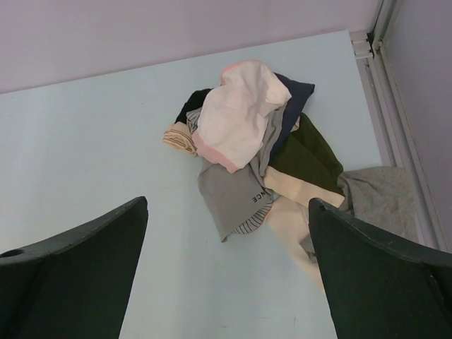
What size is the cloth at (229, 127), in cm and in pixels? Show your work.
Actual size ≈ 19.5 cm
Opposite edges: (210, 162), (266, 65)
Size in pixels = √((266 − 210)² + (162 − 65)²) = 112 px
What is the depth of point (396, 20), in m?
0.492
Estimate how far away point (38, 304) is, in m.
0.065
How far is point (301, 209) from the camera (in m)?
0.436
